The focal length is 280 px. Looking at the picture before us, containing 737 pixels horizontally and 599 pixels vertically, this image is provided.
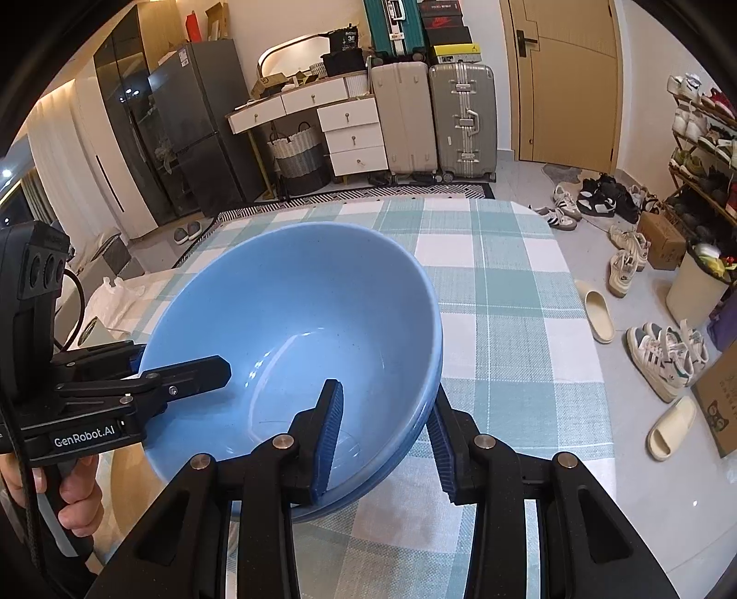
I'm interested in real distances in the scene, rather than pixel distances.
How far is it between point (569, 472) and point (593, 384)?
0.672 feet

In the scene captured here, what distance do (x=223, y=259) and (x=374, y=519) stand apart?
0.216 meters

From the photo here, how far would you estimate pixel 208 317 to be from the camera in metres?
0.172

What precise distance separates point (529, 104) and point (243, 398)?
230.1 cm

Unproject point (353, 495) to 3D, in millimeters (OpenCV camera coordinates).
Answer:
(-9, 59, 82)

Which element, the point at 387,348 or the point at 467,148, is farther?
the point at 467,148

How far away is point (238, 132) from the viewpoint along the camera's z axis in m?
1.406

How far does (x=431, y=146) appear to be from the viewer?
1393 mm

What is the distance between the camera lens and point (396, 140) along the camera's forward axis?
139.5 centimetres

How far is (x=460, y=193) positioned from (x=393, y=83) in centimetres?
73.7

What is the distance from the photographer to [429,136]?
1.343 metres

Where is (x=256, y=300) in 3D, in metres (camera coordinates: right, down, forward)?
(-0.090, -0.014, 0.190)

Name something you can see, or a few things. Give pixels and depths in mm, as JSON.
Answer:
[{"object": "teal-and-white checked cloth", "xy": [507, 323], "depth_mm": 266}]

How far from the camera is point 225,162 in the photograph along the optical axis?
1.554 meters

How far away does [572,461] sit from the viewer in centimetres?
6.0

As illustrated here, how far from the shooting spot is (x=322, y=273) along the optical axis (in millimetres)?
187

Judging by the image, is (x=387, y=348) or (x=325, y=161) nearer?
(x=387, y=348)
